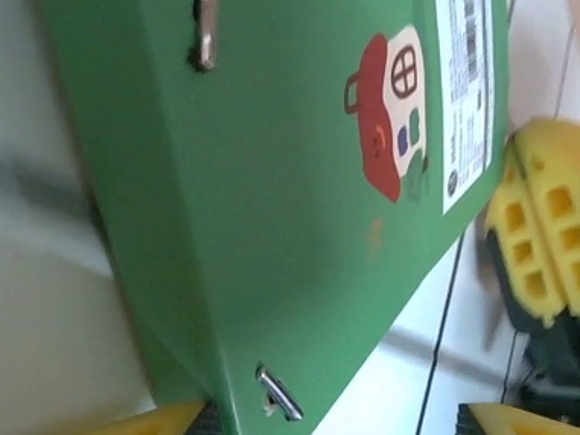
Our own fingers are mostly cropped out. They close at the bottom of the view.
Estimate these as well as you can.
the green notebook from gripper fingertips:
4 cm
